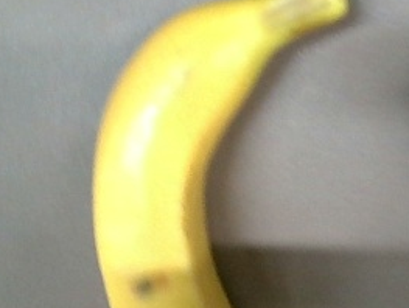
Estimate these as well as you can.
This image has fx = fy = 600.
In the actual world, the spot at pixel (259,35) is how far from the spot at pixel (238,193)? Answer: 6.3 centimeters.
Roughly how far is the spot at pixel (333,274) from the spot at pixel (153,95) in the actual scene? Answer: 9.1 centimeters.
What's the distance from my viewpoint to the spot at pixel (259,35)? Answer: 18.7 centimeters.
